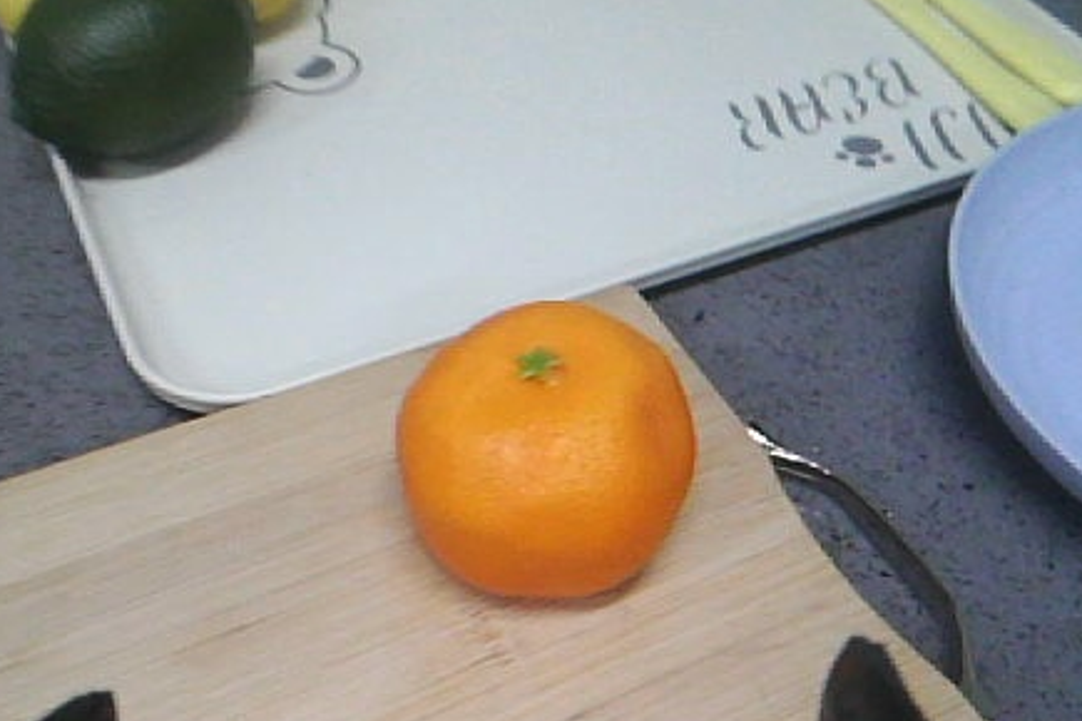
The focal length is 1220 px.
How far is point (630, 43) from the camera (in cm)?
48.6
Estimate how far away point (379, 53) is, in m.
0.481
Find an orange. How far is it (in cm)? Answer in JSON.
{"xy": [545, 443], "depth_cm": 27.5}
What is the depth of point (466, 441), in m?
0.279
